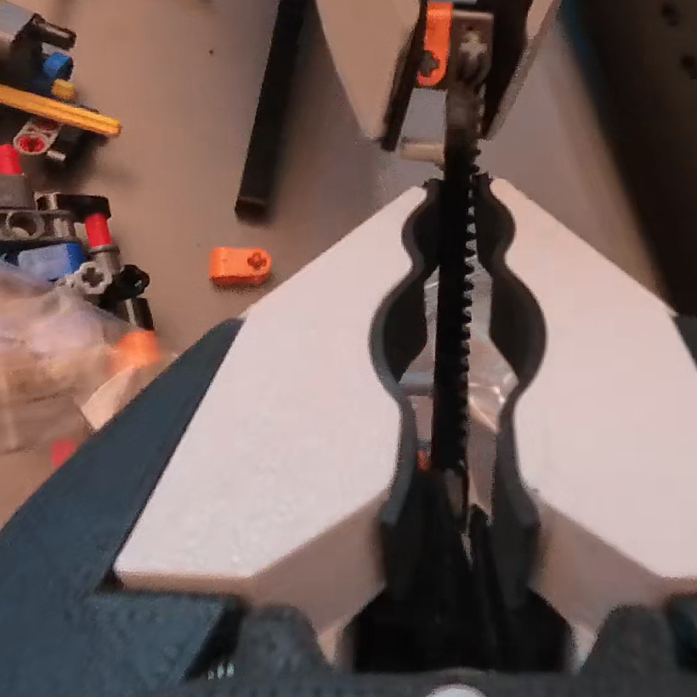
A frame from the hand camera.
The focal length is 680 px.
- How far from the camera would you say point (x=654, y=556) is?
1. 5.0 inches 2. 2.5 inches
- 2
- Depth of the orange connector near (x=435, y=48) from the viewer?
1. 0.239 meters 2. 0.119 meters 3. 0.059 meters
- 2
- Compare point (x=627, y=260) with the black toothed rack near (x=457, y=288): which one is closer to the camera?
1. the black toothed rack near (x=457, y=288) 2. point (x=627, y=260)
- 1
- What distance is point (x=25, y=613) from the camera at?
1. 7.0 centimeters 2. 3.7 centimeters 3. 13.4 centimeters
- 1
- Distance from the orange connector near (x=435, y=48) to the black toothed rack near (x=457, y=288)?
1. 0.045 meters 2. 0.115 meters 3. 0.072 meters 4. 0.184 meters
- 1
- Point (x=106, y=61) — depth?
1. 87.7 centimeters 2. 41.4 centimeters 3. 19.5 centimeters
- 3
